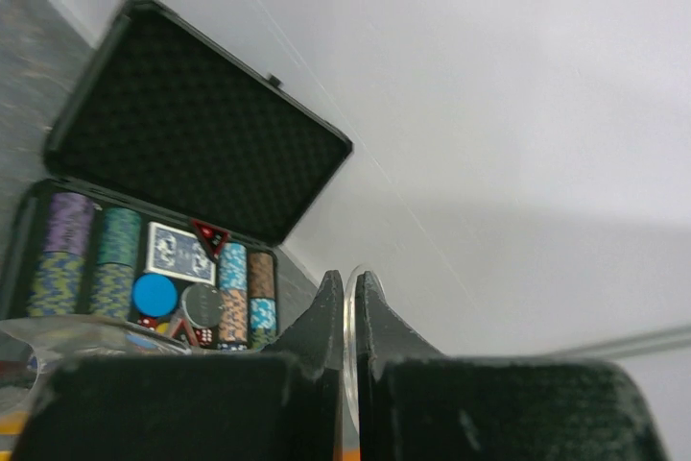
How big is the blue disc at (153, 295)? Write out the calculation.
True span ≈ 4.8 cm
Edges: (132, 295), (177, 295)
Span in pixels = 177 - 132 = 45 px
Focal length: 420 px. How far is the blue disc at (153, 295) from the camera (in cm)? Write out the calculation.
Depth = focal length · true span / span in pixels = 420 · 4.8 / 45 = 44.8 cm
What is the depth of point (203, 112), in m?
0.494
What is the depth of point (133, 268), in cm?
46.1
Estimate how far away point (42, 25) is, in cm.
53.9
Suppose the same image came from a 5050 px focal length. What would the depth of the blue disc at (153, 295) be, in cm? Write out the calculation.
Depth = focal length · true span / span in pixels = 5050 · 4.8 / 45 = 538.7 cm
